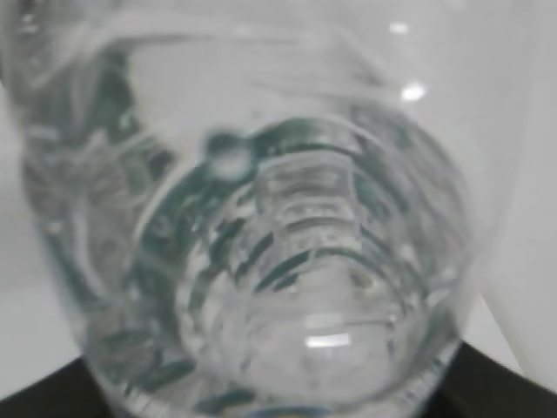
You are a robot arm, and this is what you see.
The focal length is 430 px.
depth diff point [524, 313] - point [24, 367] (centimeters): 21.5
depth diff point [473, 320] - point [0, 169] (centimeters): 17.5
range to point [12, 202] (centimeters): 29.8
point [10, 172] depth (from camera) (centimeters): 30.7
point [473, 320] distance from point [12, 202] (centimeters): 46.0
